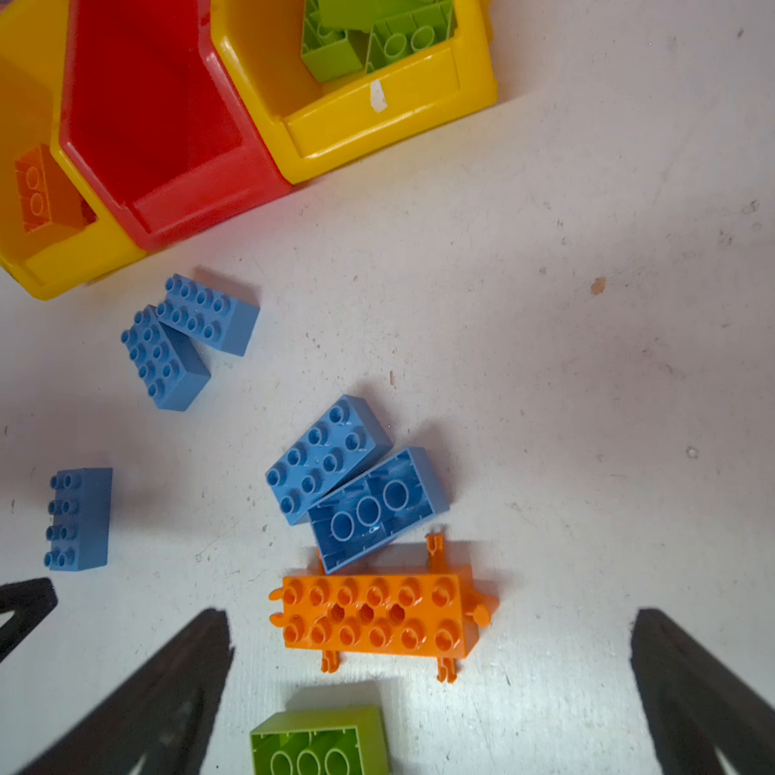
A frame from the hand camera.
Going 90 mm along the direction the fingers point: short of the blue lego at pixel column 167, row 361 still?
yes
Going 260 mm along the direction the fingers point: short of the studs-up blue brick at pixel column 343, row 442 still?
no
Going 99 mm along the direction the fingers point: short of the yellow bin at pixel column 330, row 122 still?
yes
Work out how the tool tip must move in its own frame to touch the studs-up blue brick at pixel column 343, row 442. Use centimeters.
left by 4.5 cm, down by 3.2 cm and forward by 12.0 cm
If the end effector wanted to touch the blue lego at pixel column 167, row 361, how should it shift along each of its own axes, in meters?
left by 0.168 m, down by 0.021 m and forward by 0.188 m
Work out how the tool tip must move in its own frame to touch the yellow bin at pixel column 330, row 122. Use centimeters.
left by 5.4 cm, up by 10.2 cm and forward by 19.7 cm
